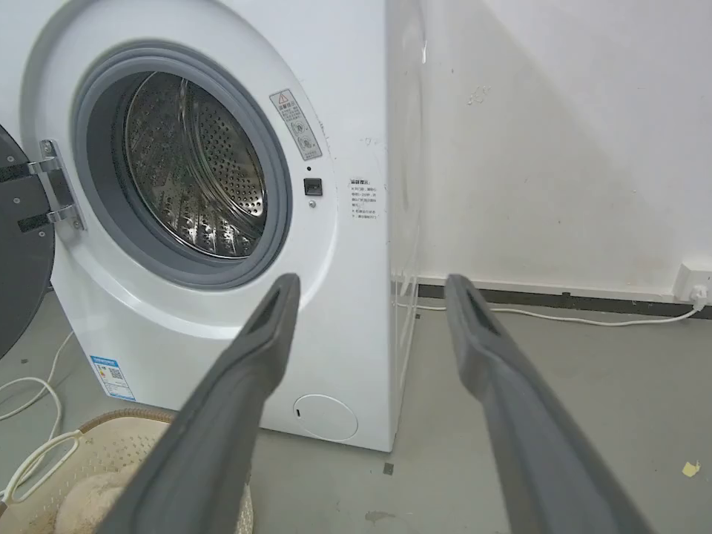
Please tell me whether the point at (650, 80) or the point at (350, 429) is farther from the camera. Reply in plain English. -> The point at (650, 80) is deeper.
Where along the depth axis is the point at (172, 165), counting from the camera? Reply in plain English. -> Its depth is about 60.2 centimeters.
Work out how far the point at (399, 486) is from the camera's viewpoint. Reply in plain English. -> Estimated at 58.7 centimeters.
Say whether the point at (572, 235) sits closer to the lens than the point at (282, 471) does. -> Nope.
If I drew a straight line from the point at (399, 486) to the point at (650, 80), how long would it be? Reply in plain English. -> About 90.9 centimeters, straight-line.
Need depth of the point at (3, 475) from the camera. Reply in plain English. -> Close to 63.2 centimeters.
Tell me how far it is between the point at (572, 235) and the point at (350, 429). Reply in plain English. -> About 69.6 centimeters apart.
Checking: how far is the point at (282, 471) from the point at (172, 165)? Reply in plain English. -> Roughly 54.9 centimeters.
